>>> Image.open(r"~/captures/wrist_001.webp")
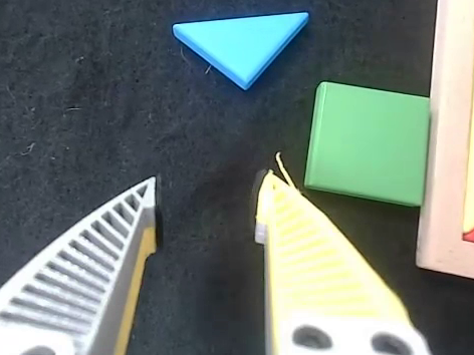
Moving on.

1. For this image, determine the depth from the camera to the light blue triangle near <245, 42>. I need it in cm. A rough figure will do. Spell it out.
sixteen centimetres
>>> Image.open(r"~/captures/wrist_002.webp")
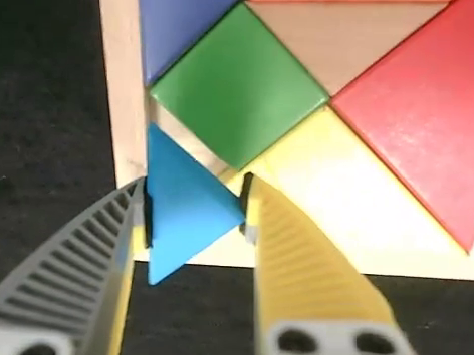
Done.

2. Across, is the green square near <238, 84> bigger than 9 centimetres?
no
